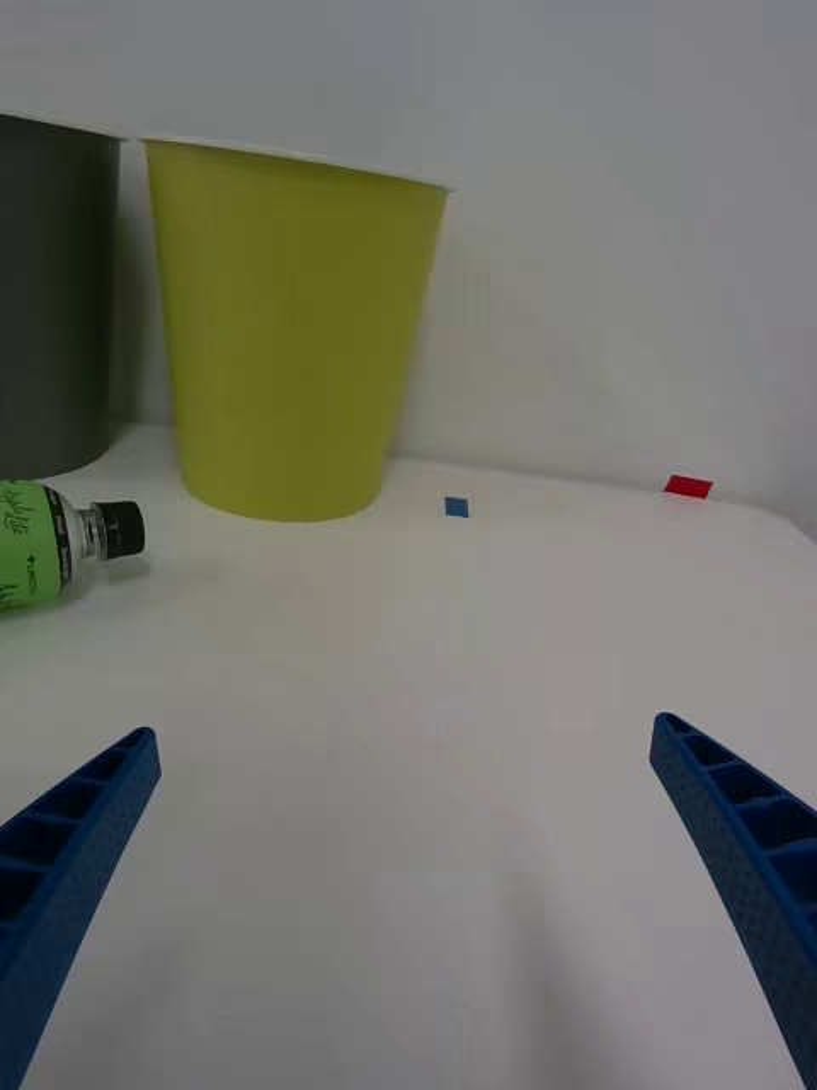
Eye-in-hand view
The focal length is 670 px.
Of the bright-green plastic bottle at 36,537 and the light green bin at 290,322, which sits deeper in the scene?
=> It's the light green bin.
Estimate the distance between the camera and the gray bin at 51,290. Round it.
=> It's 43 centimeters away.
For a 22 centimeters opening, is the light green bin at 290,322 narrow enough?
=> Yes.
